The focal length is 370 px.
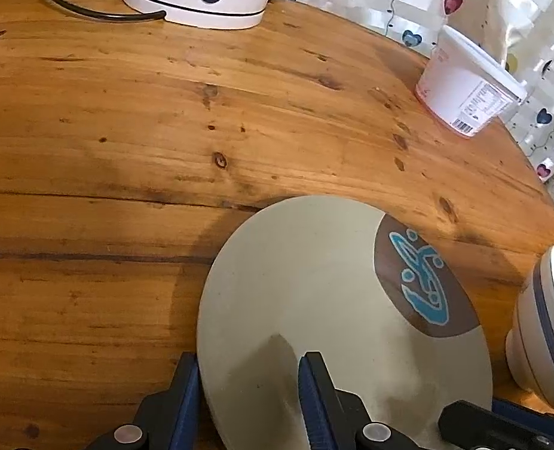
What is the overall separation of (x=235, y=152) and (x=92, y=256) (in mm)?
99

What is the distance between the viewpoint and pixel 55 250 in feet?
0.422

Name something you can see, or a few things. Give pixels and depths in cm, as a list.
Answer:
- table [11,168]: 14.0 cm

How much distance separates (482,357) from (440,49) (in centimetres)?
31.7

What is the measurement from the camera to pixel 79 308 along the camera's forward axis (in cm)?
12.0

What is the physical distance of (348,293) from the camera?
0.162m

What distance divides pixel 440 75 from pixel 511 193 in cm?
14.8

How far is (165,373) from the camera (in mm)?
120

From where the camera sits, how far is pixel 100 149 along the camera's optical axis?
0.166 m

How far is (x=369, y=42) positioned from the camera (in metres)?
0.437

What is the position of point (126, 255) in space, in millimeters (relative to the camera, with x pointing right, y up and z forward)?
(-61, -12, 140)

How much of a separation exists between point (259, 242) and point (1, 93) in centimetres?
17.9

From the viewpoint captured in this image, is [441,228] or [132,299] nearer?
[132,299]

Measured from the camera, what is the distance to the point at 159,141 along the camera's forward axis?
18.4 cm

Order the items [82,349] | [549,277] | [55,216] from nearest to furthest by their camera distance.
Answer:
[82,349] < [55,216] < [549,277]

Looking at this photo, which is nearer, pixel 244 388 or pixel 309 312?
pixel 244 388

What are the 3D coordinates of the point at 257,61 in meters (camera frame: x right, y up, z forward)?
(-0.014, 0.133, 0.277)

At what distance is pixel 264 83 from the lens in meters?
0.258
